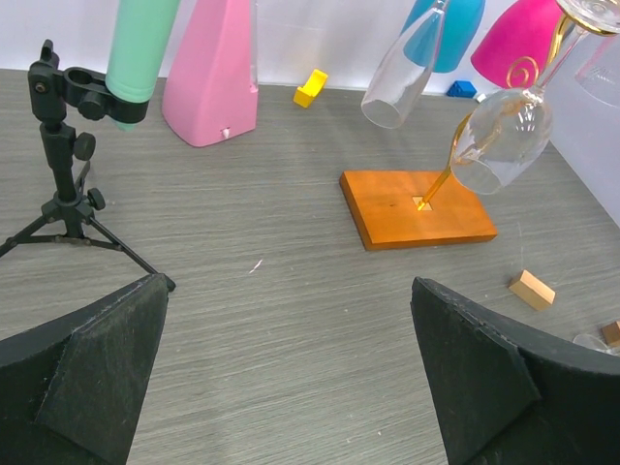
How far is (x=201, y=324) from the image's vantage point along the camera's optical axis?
41.5 cm

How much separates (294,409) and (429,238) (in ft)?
0.941

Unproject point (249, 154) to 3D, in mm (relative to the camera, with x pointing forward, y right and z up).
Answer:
(572, -84, 107)

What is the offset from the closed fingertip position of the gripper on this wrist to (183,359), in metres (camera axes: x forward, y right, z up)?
(0.241, -0.111, -0.102)

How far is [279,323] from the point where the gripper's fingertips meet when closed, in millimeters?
305

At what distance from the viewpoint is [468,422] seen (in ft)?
0.337

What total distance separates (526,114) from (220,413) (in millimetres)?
369

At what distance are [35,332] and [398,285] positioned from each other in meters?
0.467

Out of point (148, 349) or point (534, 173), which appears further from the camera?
point (534, 173)

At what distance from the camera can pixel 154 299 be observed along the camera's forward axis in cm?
13.4

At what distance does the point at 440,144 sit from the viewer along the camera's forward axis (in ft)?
2.397

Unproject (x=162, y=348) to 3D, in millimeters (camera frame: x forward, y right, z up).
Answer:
(390, -140, -110)

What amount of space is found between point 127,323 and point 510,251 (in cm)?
61.8

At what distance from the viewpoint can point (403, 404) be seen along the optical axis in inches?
17.14

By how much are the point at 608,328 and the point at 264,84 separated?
61.6 cm

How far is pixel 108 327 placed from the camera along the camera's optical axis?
0.101 meters

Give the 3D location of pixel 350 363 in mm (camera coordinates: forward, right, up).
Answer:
(442, 42, -138)

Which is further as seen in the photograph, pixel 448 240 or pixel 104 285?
pixel 448 240

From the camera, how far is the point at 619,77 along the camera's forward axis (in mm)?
762

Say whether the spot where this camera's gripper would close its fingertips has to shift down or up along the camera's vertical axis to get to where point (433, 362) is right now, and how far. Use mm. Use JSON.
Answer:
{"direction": "down", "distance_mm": 21}

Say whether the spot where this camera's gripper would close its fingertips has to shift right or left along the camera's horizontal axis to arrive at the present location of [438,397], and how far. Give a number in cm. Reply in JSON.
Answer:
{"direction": "right", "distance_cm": 4.6}

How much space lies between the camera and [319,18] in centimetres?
63.8

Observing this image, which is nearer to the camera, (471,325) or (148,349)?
(471,325)

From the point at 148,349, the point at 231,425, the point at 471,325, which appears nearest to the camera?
the point at 471,325

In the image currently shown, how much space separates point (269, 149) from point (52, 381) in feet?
1.747

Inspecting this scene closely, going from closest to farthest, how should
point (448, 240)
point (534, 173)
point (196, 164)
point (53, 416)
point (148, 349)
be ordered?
point (53, 416) → point (148, 349) → point (196, 164) → point (448, 240) → point (534, 173)

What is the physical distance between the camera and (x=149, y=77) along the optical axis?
0.277 meters
